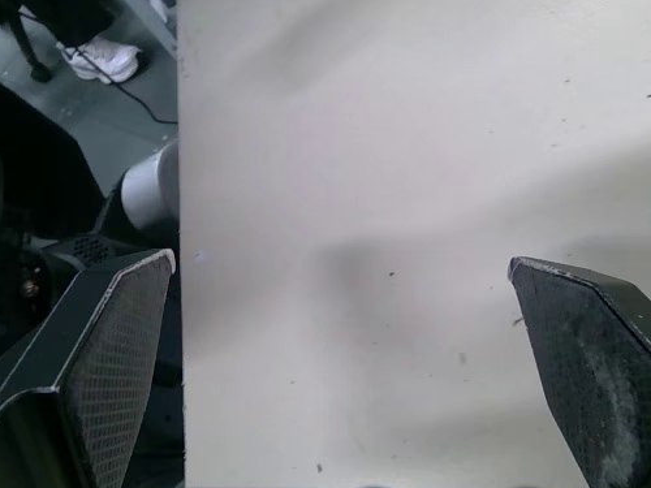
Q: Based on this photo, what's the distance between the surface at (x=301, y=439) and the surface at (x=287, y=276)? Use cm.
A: 4.7
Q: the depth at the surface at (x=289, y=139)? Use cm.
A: 17.8
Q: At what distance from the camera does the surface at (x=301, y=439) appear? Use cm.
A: 12.8
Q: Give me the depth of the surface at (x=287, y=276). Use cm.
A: 15.3
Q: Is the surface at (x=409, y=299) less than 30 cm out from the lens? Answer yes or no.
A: Yes.
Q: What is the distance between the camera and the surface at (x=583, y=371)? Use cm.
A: 7.8
